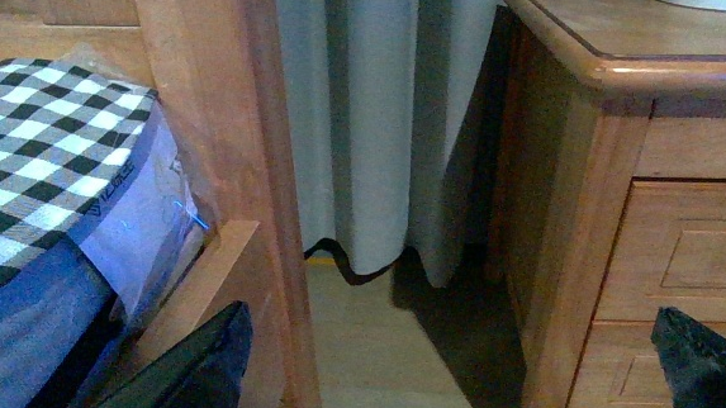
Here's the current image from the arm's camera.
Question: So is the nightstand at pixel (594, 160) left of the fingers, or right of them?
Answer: Right

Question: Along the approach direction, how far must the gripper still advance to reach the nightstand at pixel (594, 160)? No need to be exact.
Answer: About 26 cm

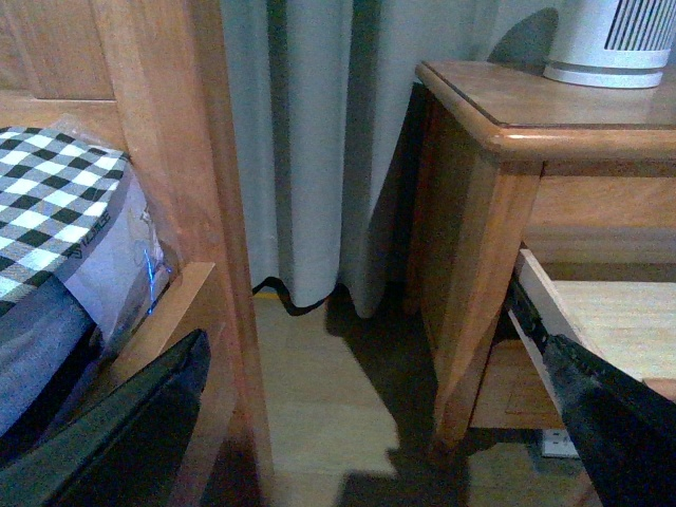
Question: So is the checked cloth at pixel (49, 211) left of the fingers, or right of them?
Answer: Left

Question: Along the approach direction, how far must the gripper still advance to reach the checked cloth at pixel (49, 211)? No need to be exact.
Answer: About 13 cm

